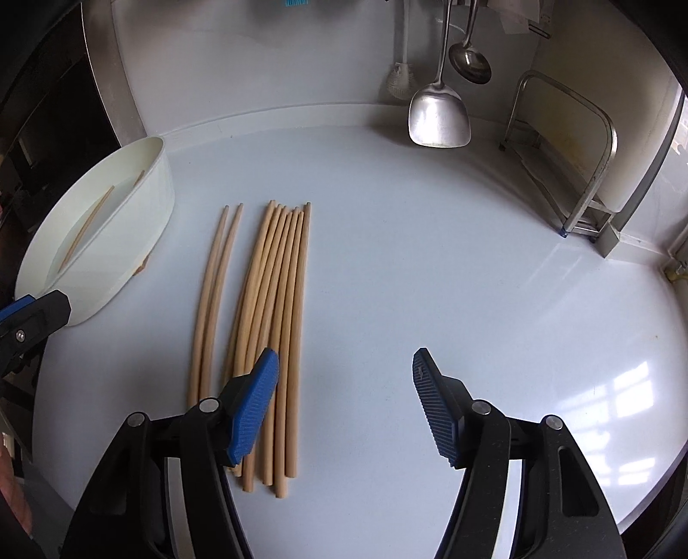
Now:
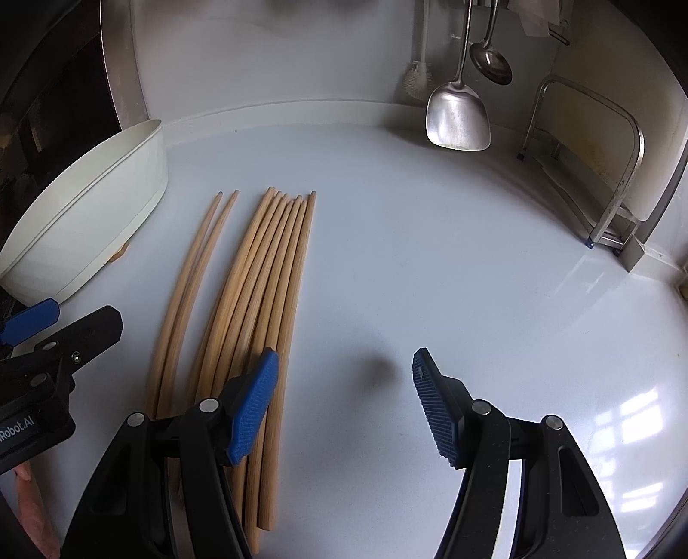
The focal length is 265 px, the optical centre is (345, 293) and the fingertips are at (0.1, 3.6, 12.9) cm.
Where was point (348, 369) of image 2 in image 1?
[353, 367]
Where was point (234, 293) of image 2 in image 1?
[252, 300]
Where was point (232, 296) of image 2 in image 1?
[251, 302]
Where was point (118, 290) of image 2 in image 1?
[144, 301]
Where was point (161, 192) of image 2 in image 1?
[172, 206]
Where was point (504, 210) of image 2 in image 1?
[480, 207]
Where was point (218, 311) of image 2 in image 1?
[242, 316]
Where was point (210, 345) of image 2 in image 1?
[238, 347]
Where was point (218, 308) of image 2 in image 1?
[241, 314]
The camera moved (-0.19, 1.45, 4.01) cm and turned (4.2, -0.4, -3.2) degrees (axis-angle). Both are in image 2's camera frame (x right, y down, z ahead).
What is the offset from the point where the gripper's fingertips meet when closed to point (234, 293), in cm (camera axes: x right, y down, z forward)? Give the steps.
Match in image 1: (252, 300)
Lens distortion: small
Without the rotation = (252, 300) rotated by (-4.2, 0.4, 3.2) degrees = (253, 314)
Parallax in y = 314 - 293 = 21 px
Pixels from centre = 314 - 293 = 21 px
Depth = (focal length × move down - pixels from centre × move ahead) / parallax = (265 × 1.45 - 21 × 4.01) / 21 = (384.25 - 84.21) / 21 = 300.04 / 21 = 14.3 cm
Right of the camera ≈ -6.4 cm
Down from the camera ≈ 0.0 cm
From the fingertips = (right, down, depth) - fingertips = (-6.4, 0.0, 14.3) - (0.1, 3.6, 12.9) = (-6.5, -3.6, 1.4) cm
Would the fingertips close on that exact spot? no
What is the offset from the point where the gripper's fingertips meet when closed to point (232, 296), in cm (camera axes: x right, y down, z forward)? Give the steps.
Match in image 1: (251, 302)
Lens distortion: too large to triangulate
Estimated depth ≈ 14.5 cm
Right of the camera ≈ -6.6 cm
Down from the camera ≈ 0.2 cm
From the fingertips = (right, down, depth) - fingertips = (-6.6, 0.2, 14.5) - (0.1, 3.6, 12.9) = (-6.7, -3.4, 1.6) cm
Would the fingertips close on that exact spot? no
